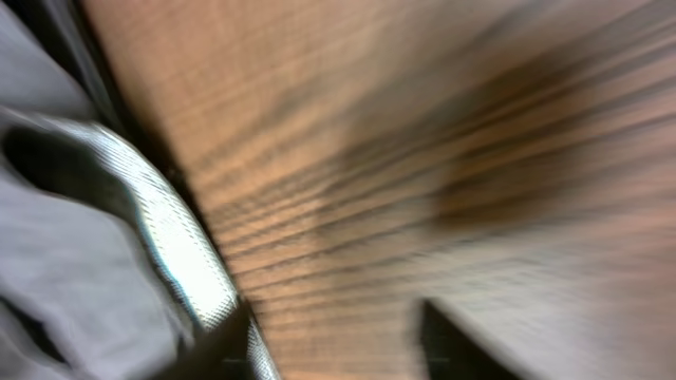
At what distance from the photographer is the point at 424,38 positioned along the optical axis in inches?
3.73

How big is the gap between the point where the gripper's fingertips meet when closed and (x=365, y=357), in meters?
0.061

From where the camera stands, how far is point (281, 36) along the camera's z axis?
0.363 feet

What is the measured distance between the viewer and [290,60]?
112 mm

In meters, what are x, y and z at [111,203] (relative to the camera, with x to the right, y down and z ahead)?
(-0.090, 0.006, 0.137)

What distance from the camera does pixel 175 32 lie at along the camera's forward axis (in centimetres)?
12.6

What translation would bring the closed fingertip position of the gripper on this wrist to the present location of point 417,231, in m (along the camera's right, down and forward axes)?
(0.028, -0.020, 0.020)

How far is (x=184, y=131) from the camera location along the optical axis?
0.140m

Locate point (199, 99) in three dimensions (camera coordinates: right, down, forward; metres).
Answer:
(-0.053, -0.034, 0.132)

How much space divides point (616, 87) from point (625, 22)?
0.014m

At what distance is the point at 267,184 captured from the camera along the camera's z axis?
0.132 metres

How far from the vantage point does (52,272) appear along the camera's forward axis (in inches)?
5.64

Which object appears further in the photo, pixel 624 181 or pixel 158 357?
pixel 158 357

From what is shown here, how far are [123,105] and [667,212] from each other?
19.3cm

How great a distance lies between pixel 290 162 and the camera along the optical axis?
12.5 centimetres

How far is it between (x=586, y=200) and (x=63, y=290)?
0.648 feet

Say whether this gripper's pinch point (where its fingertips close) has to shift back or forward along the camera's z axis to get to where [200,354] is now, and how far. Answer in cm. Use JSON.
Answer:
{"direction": "back", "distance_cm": 3.2}

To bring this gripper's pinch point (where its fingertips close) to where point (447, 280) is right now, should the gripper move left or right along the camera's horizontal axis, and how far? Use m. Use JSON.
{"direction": "right", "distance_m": 0.038}

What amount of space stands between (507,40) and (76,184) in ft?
0.532

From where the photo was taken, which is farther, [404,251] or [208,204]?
[208,204]

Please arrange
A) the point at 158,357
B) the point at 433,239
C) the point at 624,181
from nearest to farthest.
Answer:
1. the point at 624,181
2. the point at 433,239
3. the point at 158,357

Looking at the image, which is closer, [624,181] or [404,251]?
[624,181]

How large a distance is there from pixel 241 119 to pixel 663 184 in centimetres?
12.7

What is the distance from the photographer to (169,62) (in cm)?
13.2

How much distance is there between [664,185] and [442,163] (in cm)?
5.4

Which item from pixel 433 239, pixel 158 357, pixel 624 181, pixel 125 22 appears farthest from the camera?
pixel 158 357

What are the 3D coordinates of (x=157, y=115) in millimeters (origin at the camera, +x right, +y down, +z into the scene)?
(-74, -31, 143)
